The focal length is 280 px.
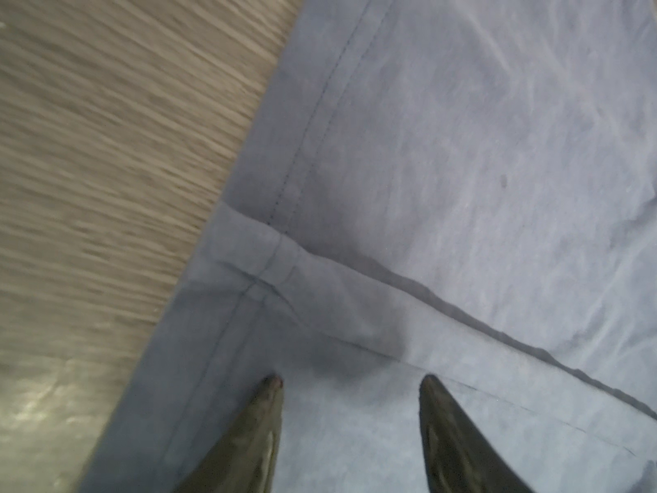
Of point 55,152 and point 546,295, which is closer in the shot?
point 55,152

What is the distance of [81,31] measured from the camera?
0.071 metres

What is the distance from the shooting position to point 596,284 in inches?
6.32

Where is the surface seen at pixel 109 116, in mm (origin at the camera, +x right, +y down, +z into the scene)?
(-57, -32, 75)

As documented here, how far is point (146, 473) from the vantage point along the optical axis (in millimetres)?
89

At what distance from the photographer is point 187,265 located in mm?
86

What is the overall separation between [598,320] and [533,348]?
6.6 centimetres

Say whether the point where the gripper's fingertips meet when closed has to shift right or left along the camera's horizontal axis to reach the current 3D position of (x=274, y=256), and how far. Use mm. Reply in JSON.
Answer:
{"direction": "left", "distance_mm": 22}

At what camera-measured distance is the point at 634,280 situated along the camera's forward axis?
178 mm

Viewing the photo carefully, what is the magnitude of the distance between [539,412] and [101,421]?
7.82 inches

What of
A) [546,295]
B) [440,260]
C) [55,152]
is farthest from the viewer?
[546,295]

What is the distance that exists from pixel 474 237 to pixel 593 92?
0.358 ft

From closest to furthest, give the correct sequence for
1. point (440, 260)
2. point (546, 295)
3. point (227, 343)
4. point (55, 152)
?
point (55, 152) → point (227, 343) → point (440, 260) → point (546, 295)

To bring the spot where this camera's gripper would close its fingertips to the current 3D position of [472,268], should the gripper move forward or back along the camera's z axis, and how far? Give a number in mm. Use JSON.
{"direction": "forward", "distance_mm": 26}

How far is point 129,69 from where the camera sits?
0.075 metres

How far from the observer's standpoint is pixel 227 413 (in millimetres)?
96

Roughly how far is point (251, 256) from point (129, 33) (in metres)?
0.064

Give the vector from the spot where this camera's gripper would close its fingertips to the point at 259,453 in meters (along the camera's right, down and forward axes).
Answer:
(-0.024, 0.005, -0.017)

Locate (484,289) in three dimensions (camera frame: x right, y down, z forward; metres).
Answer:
(0.074, 0.019, 0.126)

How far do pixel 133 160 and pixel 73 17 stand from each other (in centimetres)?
3.3

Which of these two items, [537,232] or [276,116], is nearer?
[276,116]

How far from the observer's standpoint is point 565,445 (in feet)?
0.541

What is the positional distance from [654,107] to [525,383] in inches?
7.48

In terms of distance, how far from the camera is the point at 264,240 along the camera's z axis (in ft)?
0.298

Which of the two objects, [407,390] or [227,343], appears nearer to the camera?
[227,343]

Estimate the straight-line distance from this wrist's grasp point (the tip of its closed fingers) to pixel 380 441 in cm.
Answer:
4.4

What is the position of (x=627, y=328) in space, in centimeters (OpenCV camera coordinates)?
(21.0, 5.4, 18.2)
